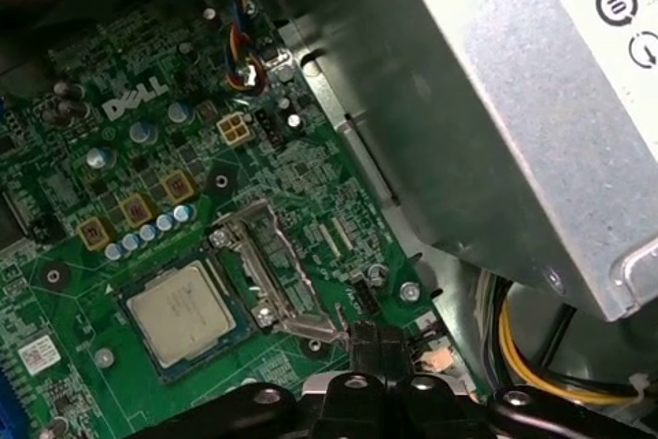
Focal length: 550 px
Operator: Does the cpu @ (180, 310) stretch wider than 60 mm? Return JSON.
Robot: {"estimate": false}
Operator: Where along the depth axis is the cpu @ (180, 310), counting from the camera in mm? Return JSON.
Robot: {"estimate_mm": 209}
Operator: camera to the grey power supply @ (520, 41) distance pls
I need it in mm. Return JSON.
Robot: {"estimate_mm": 81}
